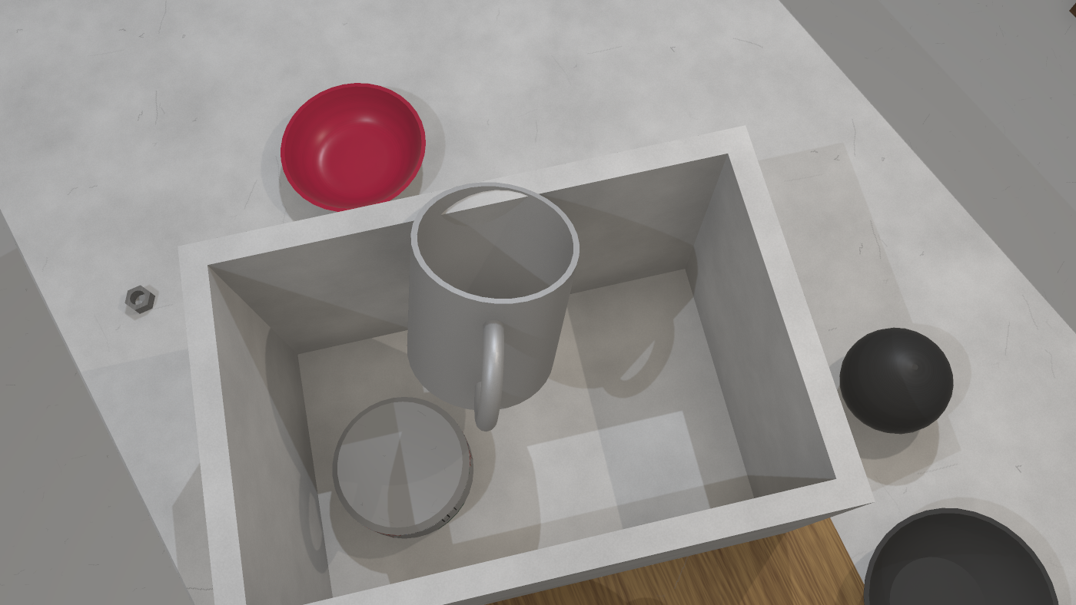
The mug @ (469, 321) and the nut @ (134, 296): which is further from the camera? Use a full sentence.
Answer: Of the mug @ (469, 321) and the nut @ (134, 296), the camera is farther from the nut.
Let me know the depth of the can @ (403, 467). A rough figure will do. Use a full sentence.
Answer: The picture puts the can @ (403, 467) at a depth of 0.55 metres.
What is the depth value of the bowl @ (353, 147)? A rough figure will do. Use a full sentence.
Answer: The bowl @ (353, 147) is at a depth of 0.66 metres.
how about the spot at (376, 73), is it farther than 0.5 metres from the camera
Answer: Yep.
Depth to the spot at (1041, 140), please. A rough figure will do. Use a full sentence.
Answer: The spot at (1041, 140) sits 1.65 metres from the camera.
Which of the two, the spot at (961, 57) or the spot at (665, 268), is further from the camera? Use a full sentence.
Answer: Between the spot at (665, 268) and the spot at (961, 57), the one that lies farther from the camera is the spot at (961, 57).
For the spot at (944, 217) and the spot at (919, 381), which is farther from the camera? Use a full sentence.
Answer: From the camera's viewpoint, the farther of the spot at (944, 217) and the spot at (919, 381) is the spot at (944, 217).
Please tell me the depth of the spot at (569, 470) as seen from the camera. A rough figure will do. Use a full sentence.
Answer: The spot at (569, 470) sits 0.58 metres from the camera.
